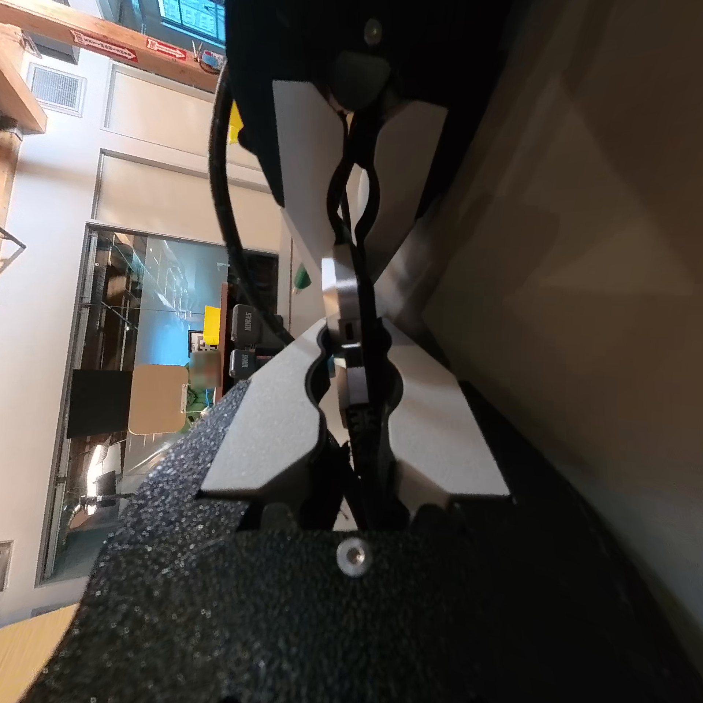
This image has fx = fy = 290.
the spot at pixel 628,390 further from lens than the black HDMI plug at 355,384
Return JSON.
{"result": false}
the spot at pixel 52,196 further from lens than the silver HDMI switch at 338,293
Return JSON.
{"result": true}
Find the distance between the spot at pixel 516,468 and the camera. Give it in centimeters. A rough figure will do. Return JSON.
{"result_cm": 7}
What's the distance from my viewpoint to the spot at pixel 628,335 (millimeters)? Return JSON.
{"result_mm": 68}
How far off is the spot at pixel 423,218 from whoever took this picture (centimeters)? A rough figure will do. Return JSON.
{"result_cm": 15}
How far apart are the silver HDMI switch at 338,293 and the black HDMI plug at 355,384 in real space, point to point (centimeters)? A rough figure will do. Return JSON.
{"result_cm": 4}
